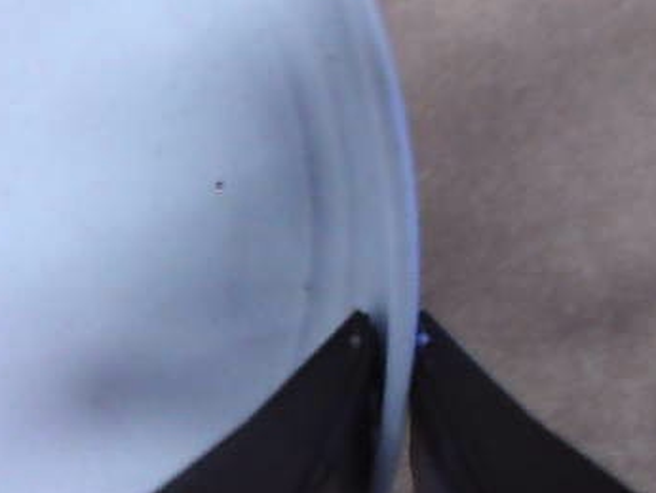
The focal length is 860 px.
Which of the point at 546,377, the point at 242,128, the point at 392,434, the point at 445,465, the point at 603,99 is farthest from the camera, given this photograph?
the point at 546,377

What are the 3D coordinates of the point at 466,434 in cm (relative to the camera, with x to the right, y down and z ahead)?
(1.5, 2.0, 9.5)

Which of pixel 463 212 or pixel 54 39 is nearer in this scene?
pixel 54 39

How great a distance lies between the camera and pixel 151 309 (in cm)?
16.7

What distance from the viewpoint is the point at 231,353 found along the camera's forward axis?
0.162 m

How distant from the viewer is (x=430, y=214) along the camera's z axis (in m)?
0.326

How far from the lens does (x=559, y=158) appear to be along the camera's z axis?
0.289 m

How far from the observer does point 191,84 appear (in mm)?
157

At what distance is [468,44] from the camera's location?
0.304 meters

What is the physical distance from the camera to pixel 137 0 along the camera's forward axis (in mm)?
157

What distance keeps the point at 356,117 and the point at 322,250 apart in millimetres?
24

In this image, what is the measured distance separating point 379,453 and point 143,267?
0.063 m

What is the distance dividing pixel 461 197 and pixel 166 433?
175 millimetres

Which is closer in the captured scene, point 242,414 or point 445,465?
point 445,465

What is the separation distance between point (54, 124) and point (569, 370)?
201mm

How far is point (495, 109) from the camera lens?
0.302 m

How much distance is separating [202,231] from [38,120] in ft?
0.128

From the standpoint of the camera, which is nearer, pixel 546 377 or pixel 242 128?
pixel 242 128

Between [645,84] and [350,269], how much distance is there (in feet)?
0.538

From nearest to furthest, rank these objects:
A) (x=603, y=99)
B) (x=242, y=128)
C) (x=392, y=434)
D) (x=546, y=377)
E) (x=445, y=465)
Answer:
(x=445, y=465) < (x=392, y=434) < (x=242, y=128) < (x=603, y=99) < (x=546, y=377)

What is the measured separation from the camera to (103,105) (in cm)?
16.3

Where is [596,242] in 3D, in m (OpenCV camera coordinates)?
(0.090, -0.001, 0.286)

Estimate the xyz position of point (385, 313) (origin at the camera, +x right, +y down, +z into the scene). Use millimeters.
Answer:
(9, 10, 134)
